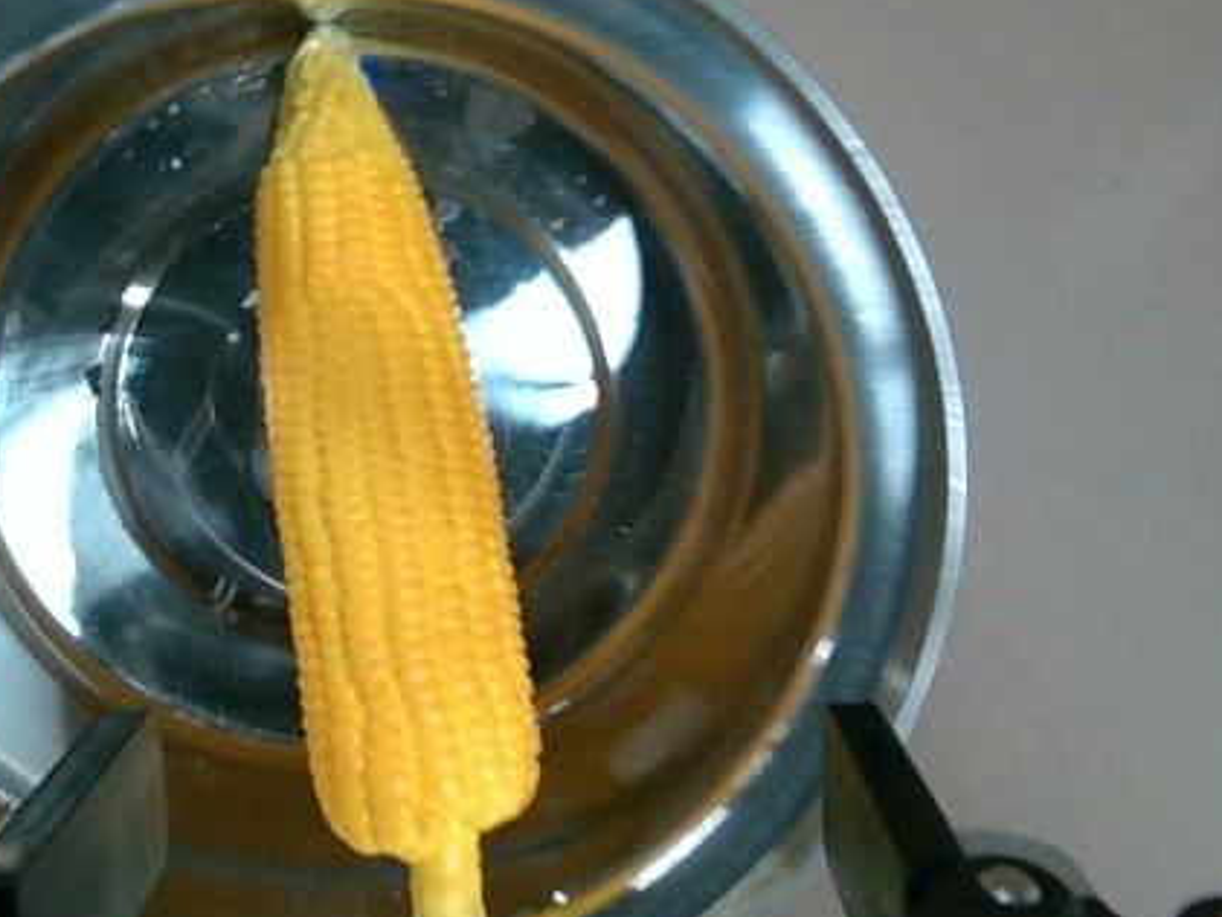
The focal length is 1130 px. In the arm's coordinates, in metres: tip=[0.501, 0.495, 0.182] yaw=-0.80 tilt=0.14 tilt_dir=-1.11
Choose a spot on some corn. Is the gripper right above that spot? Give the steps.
Corn: pixel (384, 477)
Spot straight below the gripper: (469, 554)
Gap right in the picture ≈ -0.017 m
Gap up in the picture ≈ 0.017 m
Picture right, in the arm's axes = (cos(yaw), sin(yaw)) = (cos(-0.80), sin(-0.80)) = (0.697, -0.717)
Picture up, in the arm's axes = (-sin(yaw), cos(yaw)) = (0.717, 0.697)
Move = gap right × picture right + gap up × picture up = -0.017 × (0.697, -0.717) + 0.017 × (0.717, 0.697) = (0.000, 0.024) m
New position = tip + move = (0.501, 0.495) + (0.000, 0.024) = (0.501, 0.519) m
Distance to move = √(0.000² + 0.024²) = 0.024 m
Lined up (within 0.02 m)? 0.024 ≥ 0.02, so no
